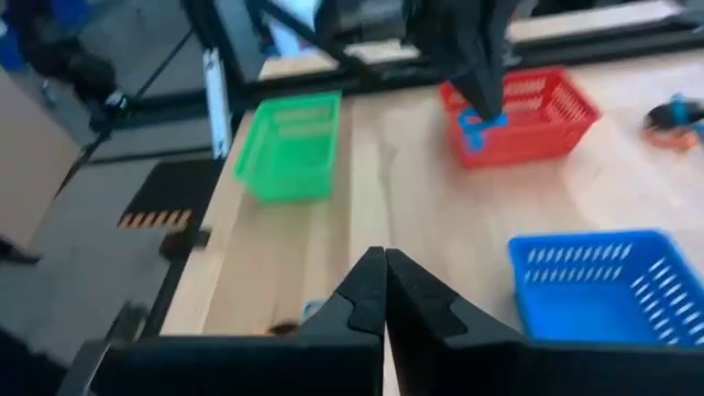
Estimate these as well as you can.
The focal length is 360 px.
[request] Is the red basket at (551, 111) a place that the blue basket at (609, 287) reaches by moving closer to the camera or farther from the camera?
[reply] farther
[request] Does the blue basket at (609, 287) need to move down or up in the image so that it reaches the green basket at (287, 144)?
[reply] up
[request] depth check: moving the blue basket at (609, 287) to the green basket at (287, 144), does it go closer to the camera or farther from it?
[reply] farther
[request] relative to the green basket at (287, 144), is the red basket at (551, 111) left or right in the picture?
[reply] right
[request] Horizontally, is the gripper to the left or right of the blue basket at (609, 287) in the frame?
[reply] left
[request] Relative to the photo, should the blue basket at (609, 287) be pushed down or up so it arrives at the red basket at (551, 111)?
[reply] up
